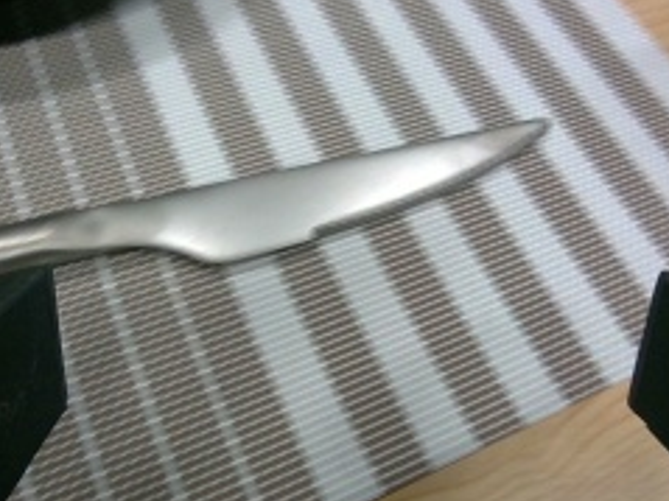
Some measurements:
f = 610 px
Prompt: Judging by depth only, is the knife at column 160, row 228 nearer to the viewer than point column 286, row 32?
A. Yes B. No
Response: A

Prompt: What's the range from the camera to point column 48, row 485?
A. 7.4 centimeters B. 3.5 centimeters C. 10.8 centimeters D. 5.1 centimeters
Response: C

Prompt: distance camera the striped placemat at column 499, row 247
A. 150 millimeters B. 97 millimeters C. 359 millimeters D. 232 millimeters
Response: A

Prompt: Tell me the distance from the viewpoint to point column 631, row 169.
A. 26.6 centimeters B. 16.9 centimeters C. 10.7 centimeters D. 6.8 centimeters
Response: B

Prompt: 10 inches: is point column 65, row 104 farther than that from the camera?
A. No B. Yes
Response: A

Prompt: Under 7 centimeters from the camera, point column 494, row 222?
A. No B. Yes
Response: A

